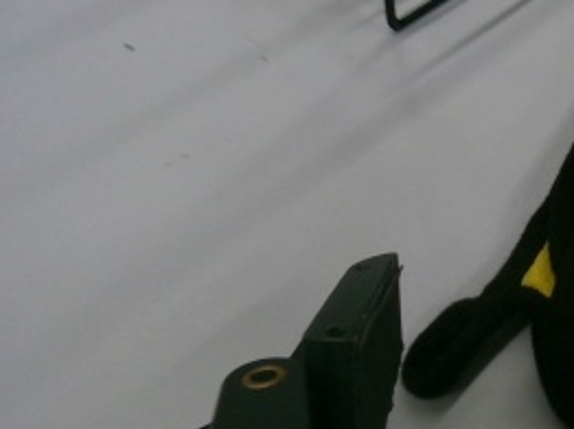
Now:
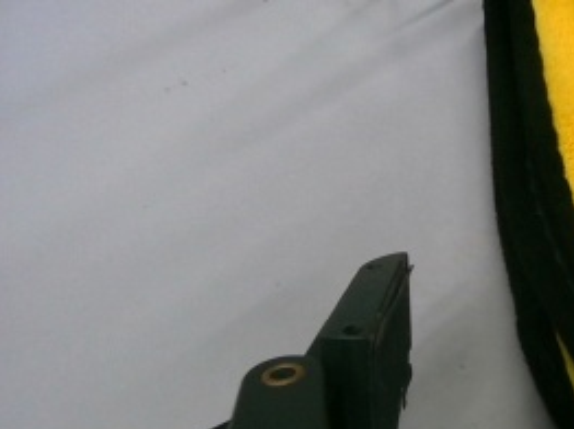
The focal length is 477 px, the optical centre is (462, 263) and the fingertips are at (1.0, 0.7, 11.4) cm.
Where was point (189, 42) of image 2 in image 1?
[187, 110]
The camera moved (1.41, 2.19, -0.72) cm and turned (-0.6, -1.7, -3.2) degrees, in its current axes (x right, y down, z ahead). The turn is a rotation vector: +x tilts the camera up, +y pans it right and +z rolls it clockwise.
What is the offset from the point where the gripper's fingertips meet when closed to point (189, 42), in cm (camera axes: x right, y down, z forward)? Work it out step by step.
Same point in image 1: (187, 110)
Lens distortion: small
With the camera's turn undone = (187, 110) rotated by (0.6, 1.7, 3.2) degrees = (214, 92)
Disparity in y = 92 - 42 = 50 px
Pixels from centre = 92 - 263 = -171 px
Depth = (focal length * move down - pixels from centre * move ahead) / disparity = (477 * 2.19 - (-171) * (-0.72)) / 50 = (1044.63 - 123.12) / 50 = 921.51 / 50 = 18.4 cm
Right of the camera ~ -10.7 cm
Down from the camera ~ -8.6 cm
Offset = (right, down, depth) - fingertips = (-10.7, -8.6, 18.4) - (1.0, 0.7, 11.4) = (-11.7, -9.3, 7.0) cm
If I closed now, would that point be between the fingertips? no
